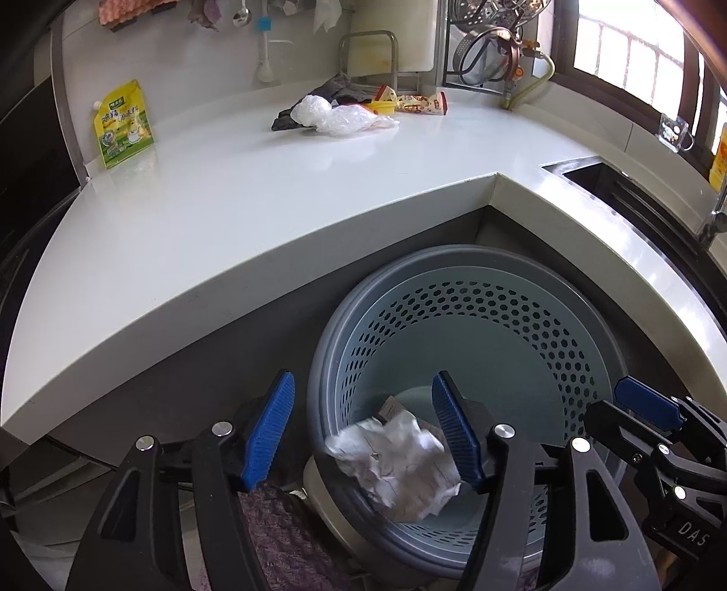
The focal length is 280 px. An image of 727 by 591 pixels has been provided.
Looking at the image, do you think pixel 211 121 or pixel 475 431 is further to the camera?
pixel 211 121

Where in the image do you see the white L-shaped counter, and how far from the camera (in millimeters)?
(250, 194), 179 millimeters

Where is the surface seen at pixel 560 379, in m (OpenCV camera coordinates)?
(0.213, 0.082, 0.239)

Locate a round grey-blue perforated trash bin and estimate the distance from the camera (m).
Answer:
(536,318), 0.253 m

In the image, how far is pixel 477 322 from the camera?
0.300m

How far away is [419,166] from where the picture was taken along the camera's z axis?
8.37 inches

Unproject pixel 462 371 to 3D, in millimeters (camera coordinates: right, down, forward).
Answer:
(133, 91, 354)

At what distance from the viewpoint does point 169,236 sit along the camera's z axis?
0.495 ft

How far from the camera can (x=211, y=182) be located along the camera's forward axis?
0.663ft

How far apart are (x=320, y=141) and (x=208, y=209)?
0.493 ft

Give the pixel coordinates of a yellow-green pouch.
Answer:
(122, 125)

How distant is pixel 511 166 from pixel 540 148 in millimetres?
168

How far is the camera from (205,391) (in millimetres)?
174

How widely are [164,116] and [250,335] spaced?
60.3 cm

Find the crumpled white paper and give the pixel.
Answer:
(400, 463)

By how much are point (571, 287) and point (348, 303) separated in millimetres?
208

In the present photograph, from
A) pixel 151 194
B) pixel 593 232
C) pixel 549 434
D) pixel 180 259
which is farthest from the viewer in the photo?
pixel 549 434

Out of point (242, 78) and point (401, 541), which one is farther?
point (242, 78)

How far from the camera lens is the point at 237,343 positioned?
0.170 m

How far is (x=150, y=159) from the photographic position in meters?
0.303

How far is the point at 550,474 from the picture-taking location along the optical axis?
0.186 feet

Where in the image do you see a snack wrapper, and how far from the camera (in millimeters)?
[421,101], 368 millimeters

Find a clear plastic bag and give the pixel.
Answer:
[335,117]
